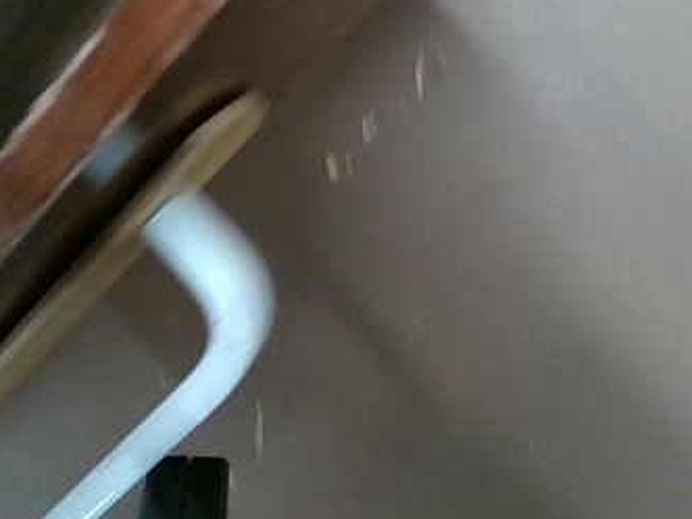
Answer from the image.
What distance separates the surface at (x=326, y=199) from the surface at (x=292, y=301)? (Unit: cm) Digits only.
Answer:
4.0
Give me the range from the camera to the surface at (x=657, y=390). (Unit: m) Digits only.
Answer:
0.279
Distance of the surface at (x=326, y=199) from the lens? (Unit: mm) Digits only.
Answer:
287
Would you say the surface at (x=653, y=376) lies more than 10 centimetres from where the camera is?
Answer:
yes
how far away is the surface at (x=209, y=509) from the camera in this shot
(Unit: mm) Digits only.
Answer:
140
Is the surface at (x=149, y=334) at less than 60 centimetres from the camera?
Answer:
yes
